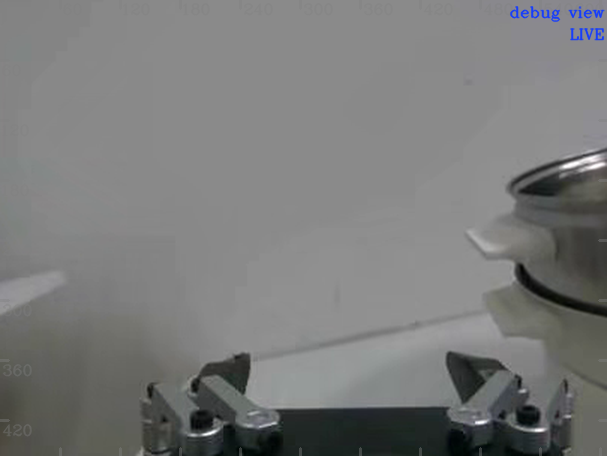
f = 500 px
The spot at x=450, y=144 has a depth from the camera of 0.667 m.
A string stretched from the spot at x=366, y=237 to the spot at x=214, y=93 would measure 0.285 m.
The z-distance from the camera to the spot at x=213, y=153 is 0.691 m.
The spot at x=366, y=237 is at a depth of 0.697 m.
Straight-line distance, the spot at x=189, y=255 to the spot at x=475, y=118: 0.440 m.
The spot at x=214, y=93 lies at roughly 0.678 m from the camera.
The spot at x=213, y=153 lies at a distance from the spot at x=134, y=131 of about 0.114 m.
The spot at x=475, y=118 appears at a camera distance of 0.659 m.
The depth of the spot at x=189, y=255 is 0.718 m.
